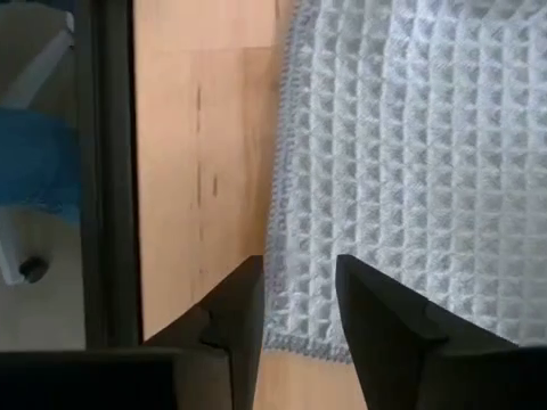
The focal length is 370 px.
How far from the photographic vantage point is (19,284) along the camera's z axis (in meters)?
0.899

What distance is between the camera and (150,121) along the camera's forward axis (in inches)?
4.90

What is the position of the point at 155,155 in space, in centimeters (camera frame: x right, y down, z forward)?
(-4.0, -1.7, 12.4)

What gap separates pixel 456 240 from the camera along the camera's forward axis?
0.118m

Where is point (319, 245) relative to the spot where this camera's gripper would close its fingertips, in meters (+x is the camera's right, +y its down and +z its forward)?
(0.006, -0.006, 0.010)

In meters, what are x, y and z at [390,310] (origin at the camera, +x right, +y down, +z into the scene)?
(0.022, 0.020, 0.071)

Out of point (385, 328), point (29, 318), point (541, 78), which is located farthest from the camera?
point (29, 318)

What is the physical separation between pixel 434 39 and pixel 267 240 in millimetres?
82

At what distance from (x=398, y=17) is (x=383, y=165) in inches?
1.80

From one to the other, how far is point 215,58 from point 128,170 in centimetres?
4.7

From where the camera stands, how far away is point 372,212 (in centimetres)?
12.0

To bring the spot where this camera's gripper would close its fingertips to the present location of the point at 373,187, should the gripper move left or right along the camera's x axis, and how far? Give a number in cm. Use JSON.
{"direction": "right", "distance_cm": 2.3}

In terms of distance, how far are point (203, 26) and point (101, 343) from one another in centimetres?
11.2

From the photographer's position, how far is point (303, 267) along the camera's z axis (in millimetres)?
120

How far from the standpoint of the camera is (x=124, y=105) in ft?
0.404

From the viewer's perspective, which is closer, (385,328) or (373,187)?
(385,328)

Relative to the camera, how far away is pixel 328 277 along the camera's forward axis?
0.119 meters

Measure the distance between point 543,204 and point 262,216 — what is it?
8.6 cm

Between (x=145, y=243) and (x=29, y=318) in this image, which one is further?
(x=29, y=318)

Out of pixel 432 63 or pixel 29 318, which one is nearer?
pixel 432 63

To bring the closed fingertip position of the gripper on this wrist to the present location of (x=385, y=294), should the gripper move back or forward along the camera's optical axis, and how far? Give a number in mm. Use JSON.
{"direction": "back", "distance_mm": 31}

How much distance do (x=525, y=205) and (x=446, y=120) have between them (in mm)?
35

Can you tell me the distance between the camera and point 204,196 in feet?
0.404

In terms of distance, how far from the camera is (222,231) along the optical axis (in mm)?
122

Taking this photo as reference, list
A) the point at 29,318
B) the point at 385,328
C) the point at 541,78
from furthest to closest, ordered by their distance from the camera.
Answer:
the point at 29,318 → the point at 541,78 → the point at 385,328

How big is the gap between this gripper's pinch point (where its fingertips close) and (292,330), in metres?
0.023

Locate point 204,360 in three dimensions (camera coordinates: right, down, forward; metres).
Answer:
(-0.008, 0.018, 0.043)
